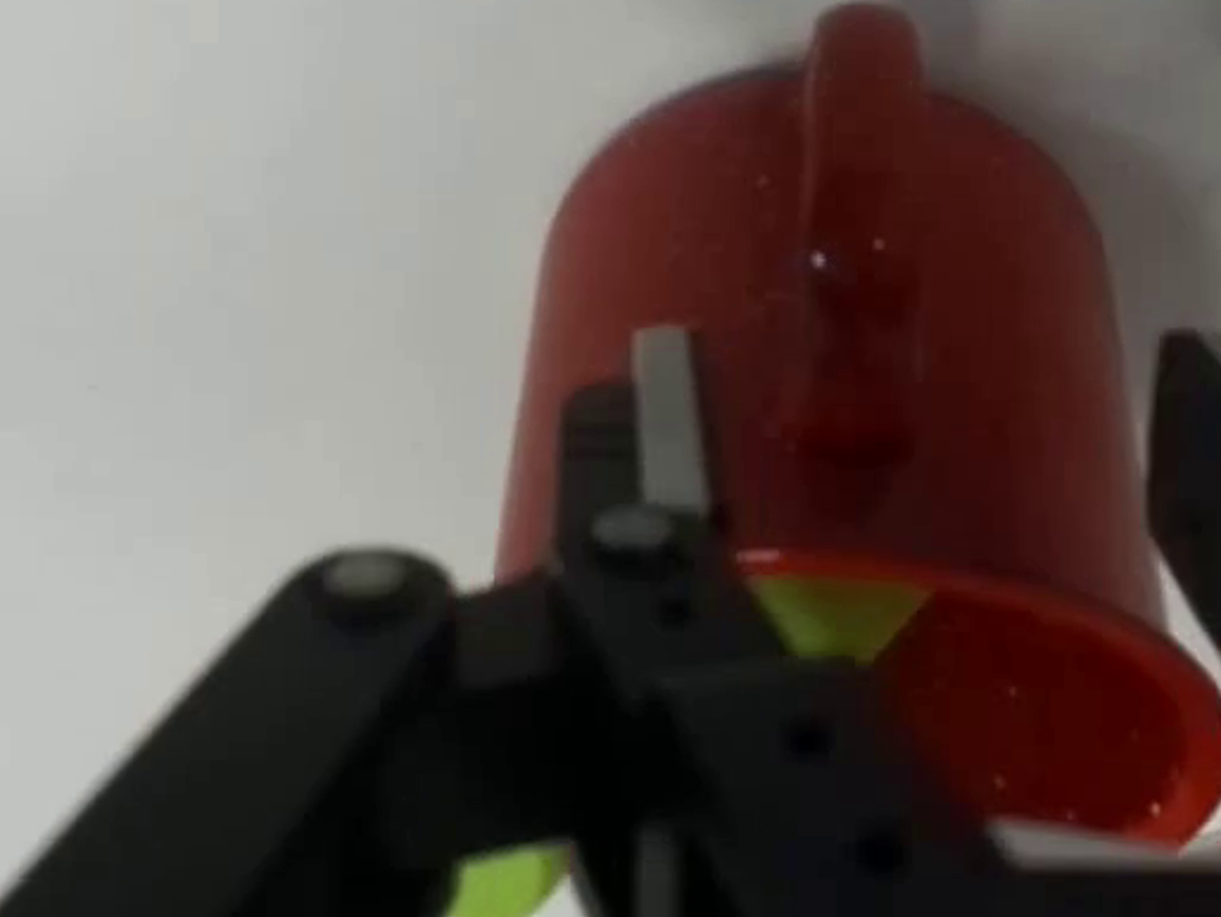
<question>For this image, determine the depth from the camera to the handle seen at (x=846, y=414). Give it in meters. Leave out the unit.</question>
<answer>0.182</answer>
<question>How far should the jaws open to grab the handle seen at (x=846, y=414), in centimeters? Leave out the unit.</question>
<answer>1.3</answer>
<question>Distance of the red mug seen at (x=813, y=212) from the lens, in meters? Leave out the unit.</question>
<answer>0.189</answer>
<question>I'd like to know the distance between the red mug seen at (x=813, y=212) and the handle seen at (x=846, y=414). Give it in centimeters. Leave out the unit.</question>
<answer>2.3</answer>
